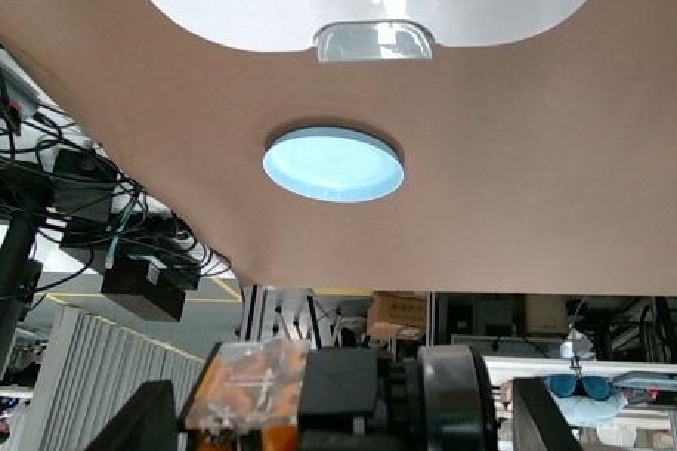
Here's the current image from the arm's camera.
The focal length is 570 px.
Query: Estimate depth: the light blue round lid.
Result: 30.3 inches
